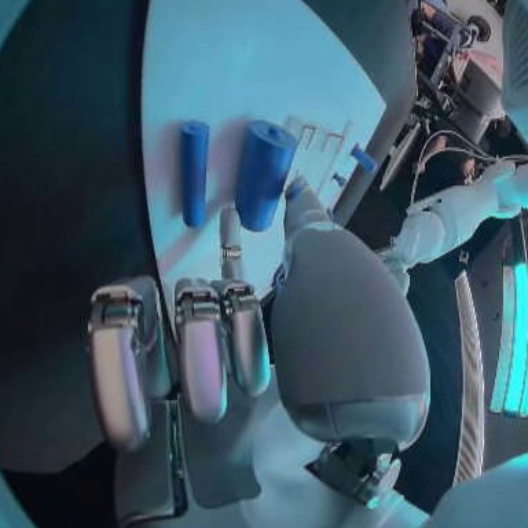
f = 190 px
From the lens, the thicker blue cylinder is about 109 mm away.
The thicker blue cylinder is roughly 32 mm across.
